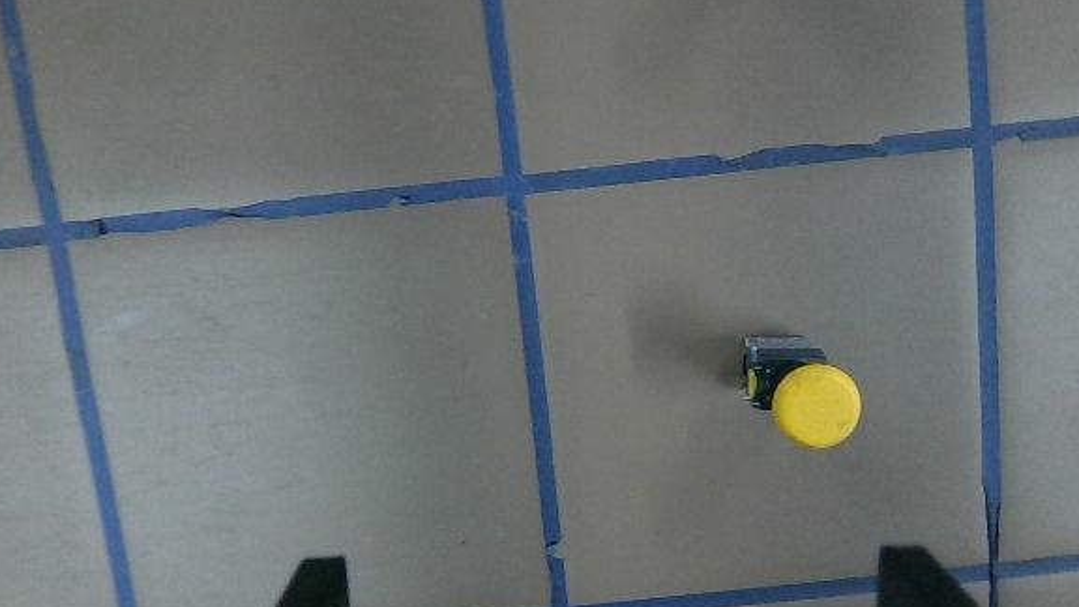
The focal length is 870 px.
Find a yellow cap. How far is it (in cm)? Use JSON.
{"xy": [815, 399], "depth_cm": 38.1}
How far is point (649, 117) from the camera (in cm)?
44.0
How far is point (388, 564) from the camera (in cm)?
47.9
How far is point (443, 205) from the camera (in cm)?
44.7
